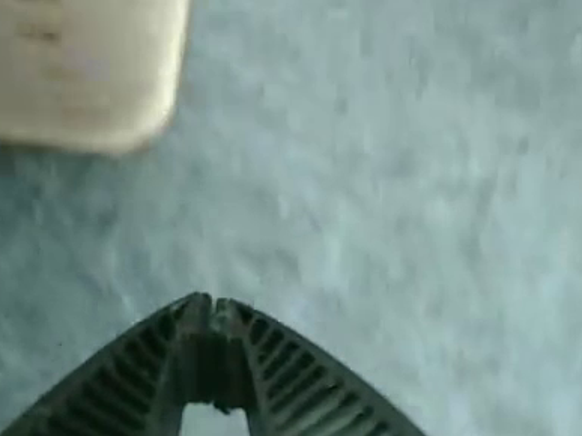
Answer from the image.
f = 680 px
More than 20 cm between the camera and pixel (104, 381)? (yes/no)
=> No.
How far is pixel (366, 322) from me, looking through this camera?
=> It's about 17.1 cm away.
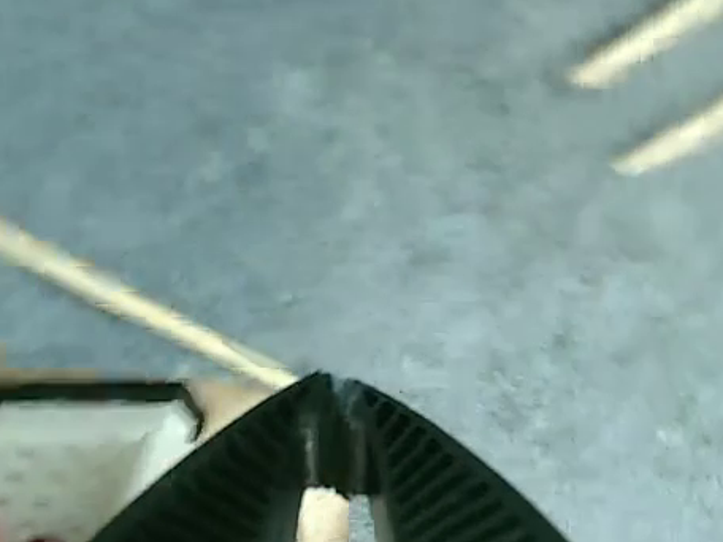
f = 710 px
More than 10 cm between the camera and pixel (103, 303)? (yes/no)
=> Yes.
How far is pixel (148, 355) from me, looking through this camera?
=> It's about 20.6 cm away.
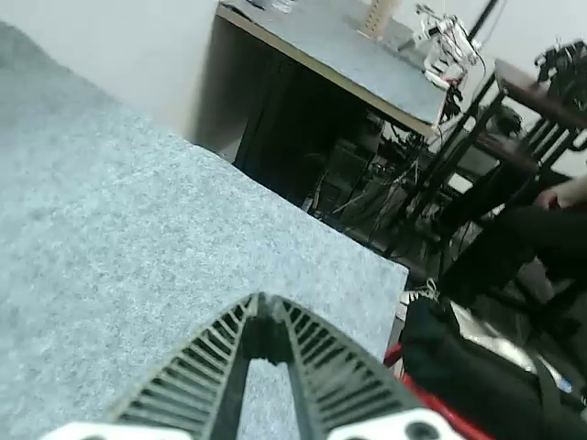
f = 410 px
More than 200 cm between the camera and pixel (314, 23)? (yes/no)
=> No.
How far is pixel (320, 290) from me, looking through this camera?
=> It's about 39.4 cm away.
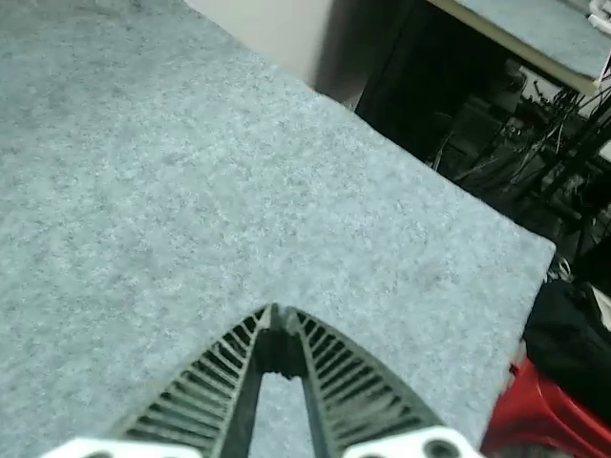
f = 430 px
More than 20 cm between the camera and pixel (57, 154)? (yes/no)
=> Yes.
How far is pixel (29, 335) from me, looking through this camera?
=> It's about 22.8 cm away.
